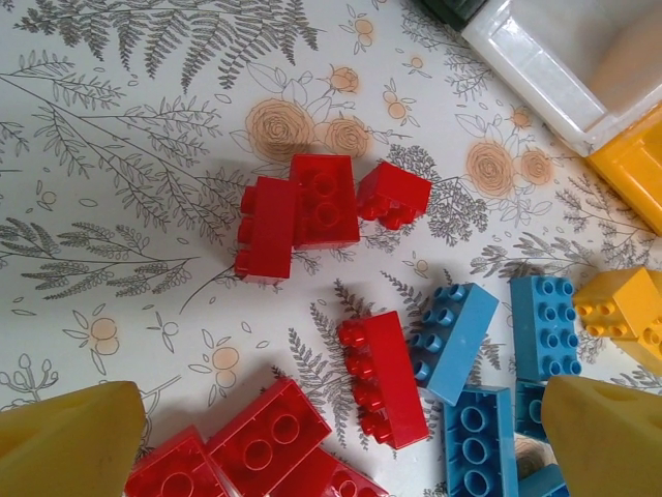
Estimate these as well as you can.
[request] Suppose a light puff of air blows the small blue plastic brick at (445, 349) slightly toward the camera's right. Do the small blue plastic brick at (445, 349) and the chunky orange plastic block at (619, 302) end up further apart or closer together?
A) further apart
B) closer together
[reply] B) closer together
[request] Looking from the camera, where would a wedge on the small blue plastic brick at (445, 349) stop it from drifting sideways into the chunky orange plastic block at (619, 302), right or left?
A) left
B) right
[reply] B) right
